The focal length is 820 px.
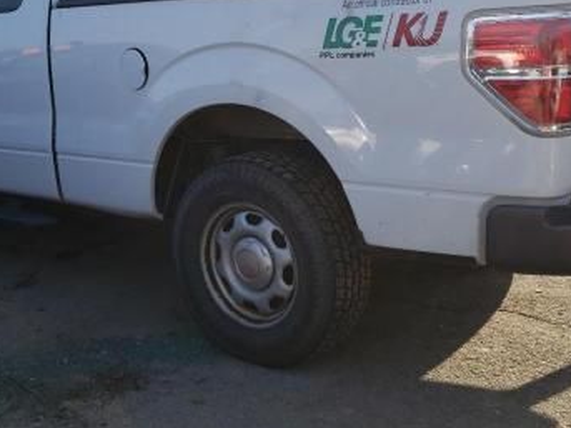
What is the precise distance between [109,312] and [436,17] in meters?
2.34

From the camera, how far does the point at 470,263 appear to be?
9.52 ft

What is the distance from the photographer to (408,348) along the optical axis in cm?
367

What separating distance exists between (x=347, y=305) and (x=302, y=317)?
0.60 feet

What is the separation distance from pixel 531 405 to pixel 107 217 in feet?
7.85

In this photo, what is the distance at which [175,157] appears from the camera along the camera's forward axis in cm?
371

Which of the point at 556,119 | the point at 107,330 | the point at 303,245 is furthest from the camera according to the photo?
the point at 107,330

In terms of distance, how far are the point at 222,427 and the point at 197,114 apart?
1.29m

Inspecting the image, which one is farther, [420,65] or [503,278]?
[503,278]

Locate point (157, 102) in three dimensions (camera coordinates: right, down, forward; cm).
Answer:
(-56, -49, 354)

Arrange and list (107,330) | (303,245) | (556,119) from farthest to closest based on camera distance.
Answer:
(107,330) > (303,245) > (556,119)

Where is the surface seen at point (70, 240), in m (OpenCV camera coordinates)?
(-1.43, 0.18, 5.43)

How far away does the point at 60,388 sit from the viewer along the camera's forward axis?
332cm

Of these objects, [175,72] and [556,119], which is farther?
[175,72]

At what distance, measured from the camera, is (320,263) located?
125 inches

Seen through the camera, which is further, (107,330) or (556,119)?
(107,330)

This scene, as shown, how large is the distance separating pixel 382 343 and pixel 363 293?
51 cm

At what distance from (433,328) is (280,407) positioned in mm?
1014

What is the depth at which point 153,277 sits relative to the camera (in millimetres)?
4714

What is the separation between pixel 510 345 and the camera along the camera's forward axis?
3.68 metres

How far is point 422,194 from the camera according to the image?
9.41 feet

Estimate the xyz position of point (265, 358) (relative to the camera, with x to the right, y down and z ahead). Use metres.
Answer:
(-0.09, 0.60, 3.45)

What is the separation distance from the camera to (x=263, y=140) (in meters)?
3.59
